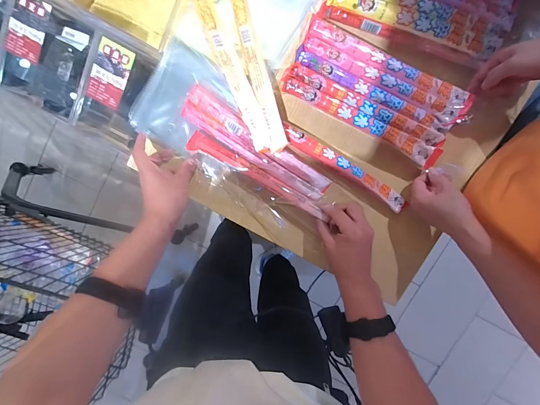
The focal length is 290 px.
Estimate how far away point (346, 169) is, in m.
0.480
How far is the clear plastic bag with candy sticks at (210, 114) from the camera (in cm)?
48.7
